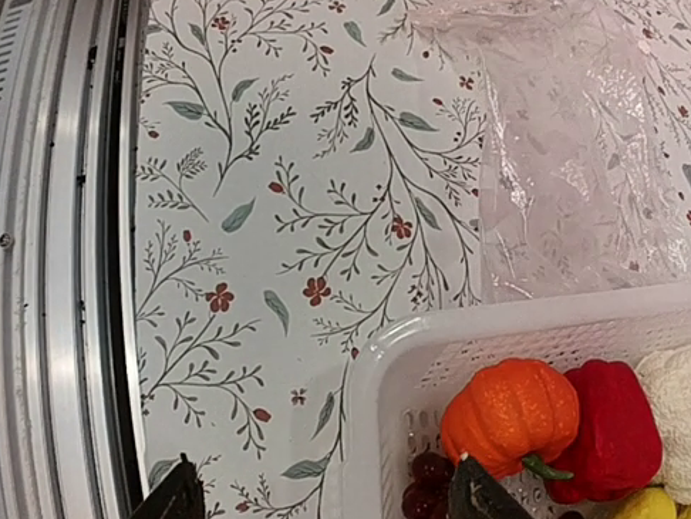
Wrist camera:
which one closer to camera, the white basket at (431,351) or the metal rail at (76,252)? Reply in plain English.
Of the metal rail at (76,252) and the white basket at (431,351), the one nearer the lens is the white basket.
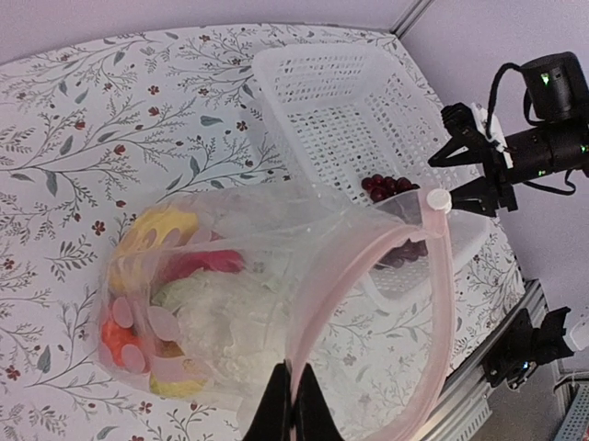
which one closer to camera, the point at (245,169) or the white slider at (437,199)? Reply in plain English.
Of the white slider at (437,199) and the point at (245,169), the one nearer the lens is the white slider at (437,199).
